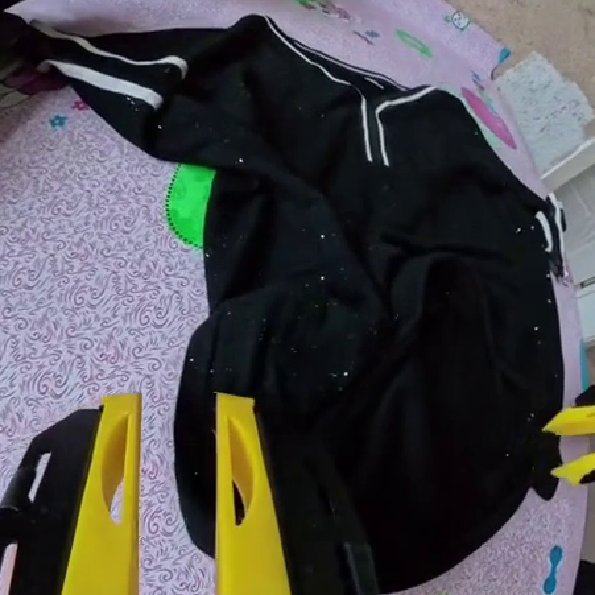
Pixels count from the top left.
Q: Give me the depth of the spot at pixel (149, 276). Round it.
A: 23 cm
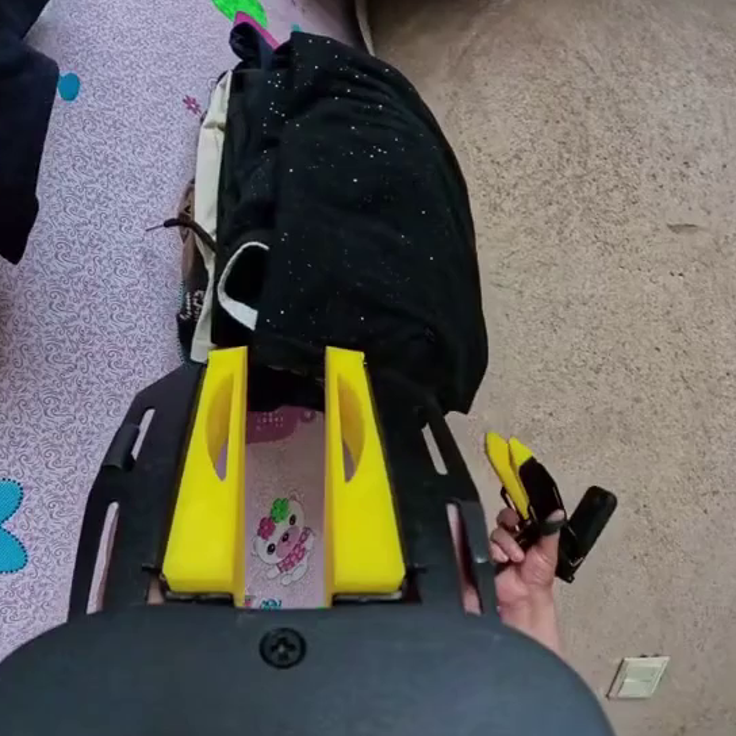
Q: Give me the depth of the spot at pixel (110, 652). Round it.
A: 4 cm
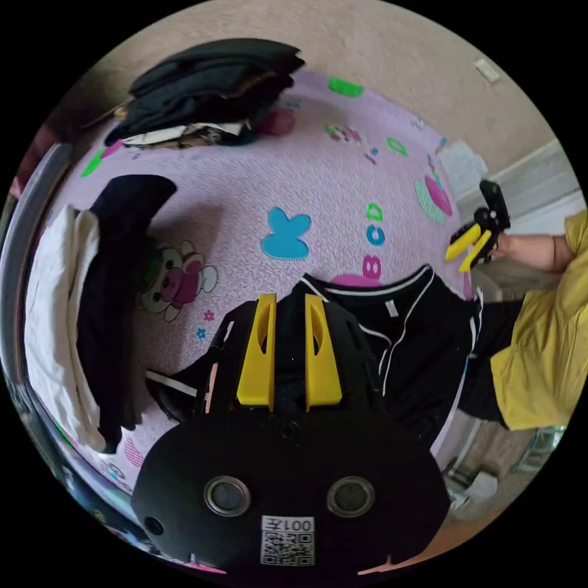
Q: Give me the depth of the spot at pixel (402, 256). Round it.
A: 30 cm
